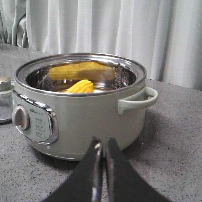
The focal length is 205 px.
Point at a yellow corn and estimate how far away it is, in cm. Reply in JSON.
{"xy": [80, 86], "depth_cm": 40.6}
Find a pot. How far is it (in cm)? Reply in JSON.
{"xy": [89, 118], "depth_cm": 29.7}
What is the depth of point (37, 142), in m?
0.331
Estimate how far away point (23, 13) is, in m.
1.072
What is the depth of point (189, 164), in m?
0.353
